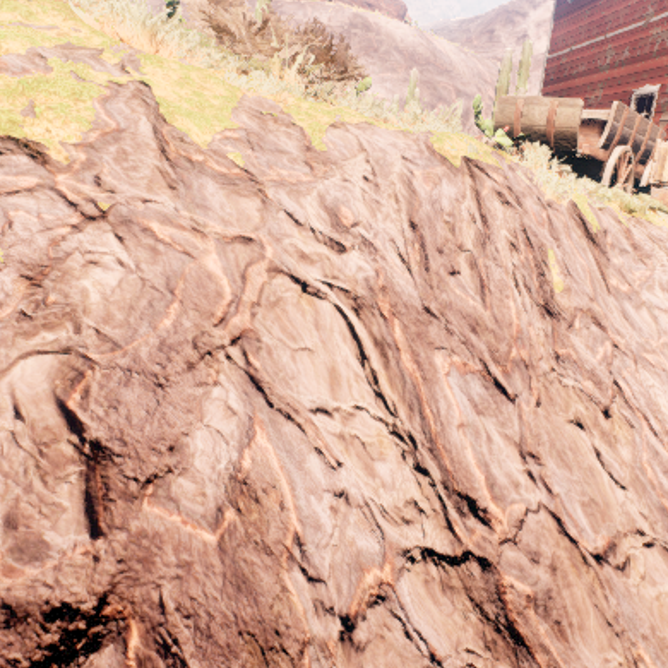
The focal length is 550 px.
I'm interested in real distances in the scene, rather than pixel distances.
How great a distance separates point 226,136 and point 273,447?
1.63 metres

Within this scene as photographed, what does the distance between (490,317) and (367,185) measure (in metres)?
0.96

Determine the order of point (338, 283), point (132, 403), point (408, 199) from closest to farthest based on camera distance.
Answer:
point (132, 403), point (338, 283), point (408, 199)

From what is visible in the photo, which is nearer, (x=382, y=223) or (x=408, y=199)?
(x=382, y=223)

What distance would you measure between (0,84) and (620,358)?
338 cm

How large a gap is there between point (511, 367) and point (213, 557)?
6.16 feet

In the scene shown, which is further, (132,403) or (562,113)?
(562,113)

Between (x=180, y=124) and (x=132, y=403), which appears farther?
(x=180, y=124)

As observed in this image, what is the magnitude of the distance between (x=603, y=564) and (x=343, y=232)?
1820 mm

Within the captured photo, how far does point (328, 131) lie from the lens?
10.1 ft

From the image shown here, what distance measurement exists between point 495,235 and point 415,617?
217 cm

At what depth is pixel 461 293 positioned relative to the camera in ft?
9.02

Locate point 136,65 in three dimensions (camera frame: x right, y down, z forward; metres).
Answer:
(-1.00, -1.38, 2.77)

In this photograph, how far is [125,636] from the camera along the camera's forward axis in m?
1.10

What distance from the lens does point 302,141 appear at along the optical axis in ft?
9.47

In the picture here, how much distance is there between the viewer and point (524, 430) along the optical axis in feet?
8.42

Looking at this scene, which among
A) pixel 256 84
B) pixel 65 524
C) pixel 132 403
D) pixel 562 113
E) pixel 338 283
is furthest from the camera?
pixel 562 113

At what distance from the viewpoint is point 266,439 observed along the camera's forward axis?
1.61 m

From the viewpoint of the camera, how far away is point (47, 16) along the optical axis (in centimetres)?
282

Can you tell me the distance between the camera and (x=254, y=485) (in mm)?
1468

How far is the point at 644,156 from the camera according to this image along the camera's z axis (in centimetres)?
767

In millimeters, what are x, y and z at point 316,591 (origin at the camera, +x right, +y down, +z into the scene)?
(-32, 621, 1483)

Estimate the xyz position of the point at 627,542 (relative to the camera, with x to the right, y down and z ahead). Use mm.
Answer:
(1373, 953, 2568)
